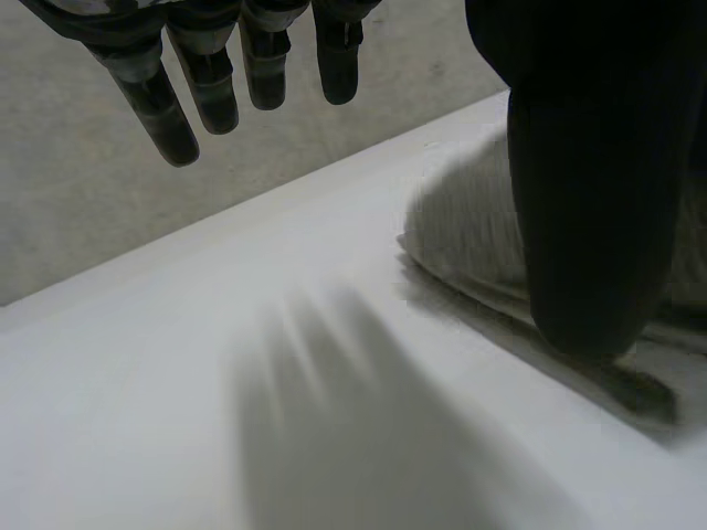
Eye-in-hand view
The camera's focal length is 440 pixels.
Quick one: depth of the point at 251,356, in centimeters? About 27.0 cm.
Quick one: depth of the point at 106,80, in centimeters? About 56.4 cm.
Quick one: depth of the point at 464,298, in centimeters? About 24.5 cm.
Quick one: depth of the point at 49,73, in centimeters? About 54.3 cm.
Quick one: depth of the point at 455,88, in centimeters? About 72.4 cm.
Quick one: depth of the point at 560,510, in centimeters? About 13.1 cm.
